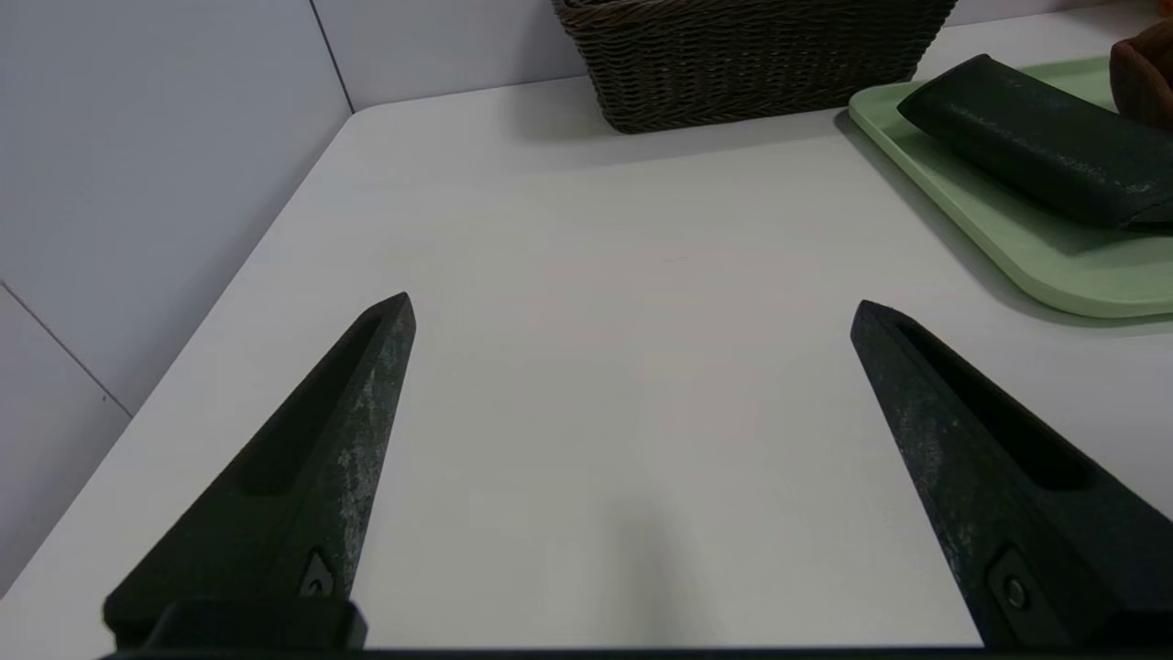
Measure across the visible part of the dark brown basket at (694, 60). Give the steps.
True size ≈ 24.4 cm
Edge pixels: (587, 66), (915, 66)
Apparent size = 915 - 587 = 328 px
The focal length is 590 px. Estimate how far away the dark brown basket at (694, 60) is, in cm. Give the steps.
Distance from the camera = focal length · true size / apparent size = 590 · 24.4 / 328 = 43.9 cm
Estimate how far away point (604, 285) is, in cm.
31.8
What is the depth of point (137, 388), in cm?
31.1
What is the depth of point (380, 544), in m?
0.215
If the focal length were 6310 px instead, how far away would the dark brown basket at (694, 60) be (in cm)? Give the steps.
Distance from the camera = focal length · true size / apparent size = 6310 · 24.4 / 328 = 469.4 cm
